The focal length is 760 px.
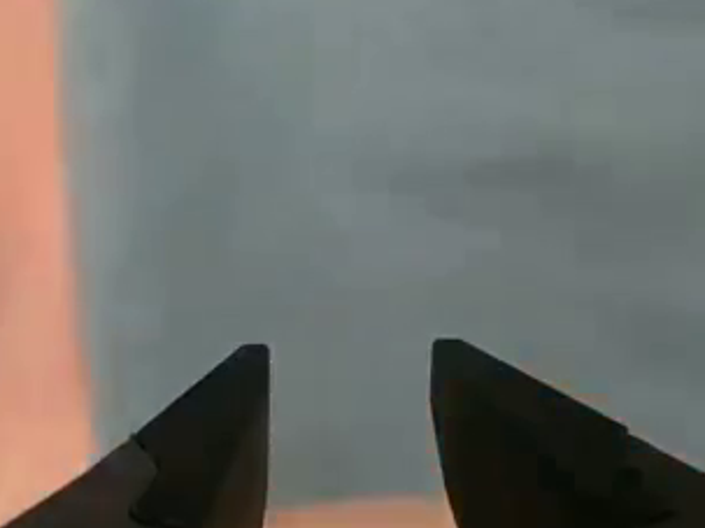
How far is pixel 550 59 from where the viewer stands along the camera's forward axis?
0.151m

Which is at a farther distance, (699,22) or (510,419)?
(699,22)

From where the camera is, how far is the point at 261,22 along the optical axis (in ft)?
0.545

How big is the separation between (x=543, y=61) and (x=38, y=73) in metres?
0.120

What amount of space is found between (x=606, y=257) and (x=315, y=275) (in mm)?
59

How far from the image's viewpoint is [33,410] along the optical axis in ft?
0.598

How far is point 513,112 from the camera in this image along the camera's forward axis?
15.3 cm

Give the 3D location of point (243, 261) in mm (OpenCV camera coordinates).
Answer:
(-25, -1, 168)

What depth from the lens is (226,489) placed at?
0.068 m

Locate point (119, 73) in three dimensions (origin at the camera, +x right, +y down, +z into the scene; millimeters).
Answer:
(-56, -46, 175)

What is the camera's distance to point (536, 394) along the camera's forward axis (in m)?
0.088

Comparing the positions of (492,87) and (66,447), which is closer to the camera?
(492,87)

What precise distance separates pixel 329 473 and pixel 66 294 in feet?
0.252

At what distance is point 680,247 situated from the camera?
147 millimetres

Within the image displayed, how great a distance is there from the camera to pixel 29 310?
0.182 metres

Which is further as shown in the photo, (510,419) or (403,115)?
(403,115)

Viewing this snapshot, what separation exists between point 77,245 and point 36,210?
1.5 centimetres
